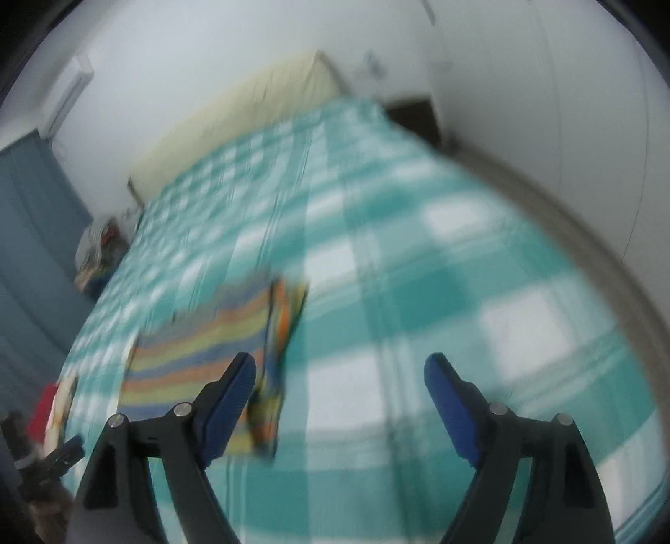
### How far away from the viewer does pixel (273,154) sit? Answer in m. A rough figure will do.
That's 1.07 m.

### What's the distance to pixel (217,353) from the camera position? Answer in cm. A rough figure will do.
31 cm or so.

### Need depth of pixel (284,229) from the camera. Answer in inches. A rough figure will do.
Roughly 18 in.

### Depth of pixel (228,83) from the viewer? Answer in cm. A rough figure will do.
Depth: 114 cm.

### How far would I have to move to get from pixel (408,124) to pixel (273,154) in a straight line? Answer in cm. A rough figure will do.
~77 cm

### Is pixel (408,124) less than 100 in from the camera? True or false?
true

